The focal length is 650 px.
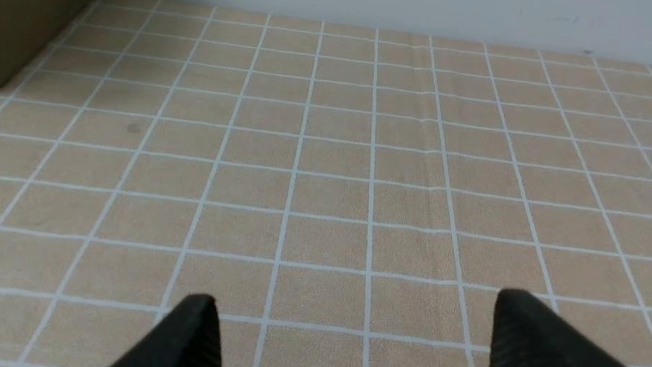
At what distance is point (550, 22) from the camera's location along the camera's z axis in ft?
1.830

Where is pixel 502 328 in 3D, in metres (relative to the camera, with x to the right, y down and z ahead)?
(0.030, 0.025, 0.110)

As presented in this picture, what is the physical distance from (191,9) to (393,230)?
30.6 centimetres

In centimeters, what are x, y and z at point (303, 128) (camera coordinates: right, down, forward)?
(-1.5, -3.7, 43.6)

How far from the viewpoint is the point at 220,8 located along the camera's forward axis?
57.0 centimetres

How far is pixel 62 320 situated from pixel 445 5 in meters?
0.405

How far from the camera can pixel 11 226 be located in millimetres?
336

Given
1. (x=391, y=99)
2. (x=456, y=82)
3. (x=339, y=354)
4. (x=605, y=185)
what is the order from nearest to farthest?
(x=339, y=354), (x=605, y=185), (x=391, y=99), (x=456, y=82)

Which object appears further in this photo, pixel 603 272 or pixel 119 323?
pixel 603 272

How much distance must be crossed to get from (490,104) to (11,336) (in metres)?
0.353

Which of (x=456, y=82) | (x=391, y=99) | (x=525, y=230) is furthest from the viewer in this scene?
(x=456, y=82)

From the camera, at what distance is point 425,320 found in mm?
315

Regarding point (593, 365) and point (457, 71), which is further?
point (457, 71)

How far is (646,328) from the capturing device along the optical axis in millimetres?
326

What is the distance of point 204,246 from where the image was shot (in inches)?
13.35

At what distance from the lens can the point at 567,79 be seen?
53.1 centimetres

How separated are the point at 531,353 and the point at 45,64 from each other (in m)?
0.445

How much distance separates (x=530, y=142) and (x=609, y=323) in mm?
158

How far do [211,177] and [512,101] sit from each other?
245 mm

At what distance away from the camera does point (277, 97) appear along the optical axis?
0.463 metres

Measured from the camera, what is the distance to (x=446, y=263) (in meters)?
0.347

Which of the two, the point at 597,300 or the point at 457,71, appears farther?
the point at 457,71

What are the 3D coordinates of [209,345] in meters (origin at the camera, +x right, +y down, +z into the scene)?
(-0.019, 0.027, 0.108)
